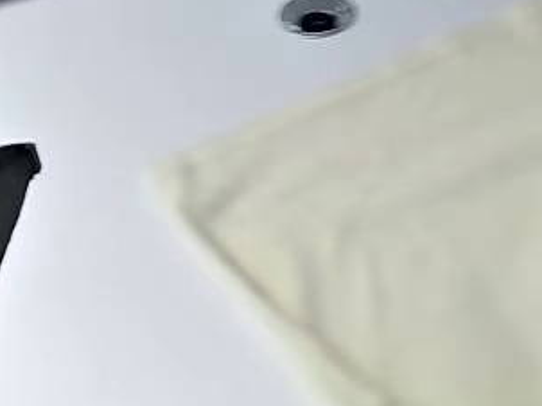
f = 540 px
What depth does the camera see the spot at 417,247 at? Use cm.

27.9 cm.

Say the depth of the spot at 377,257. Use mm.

280 mm.

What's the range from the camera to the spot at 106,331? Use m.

0.288 m.

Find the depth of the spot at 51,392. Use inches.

10.8 in.

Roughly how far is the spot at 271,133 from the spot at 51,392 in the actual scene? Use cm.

18.5 cm.

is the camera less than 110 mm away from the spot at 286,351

No.

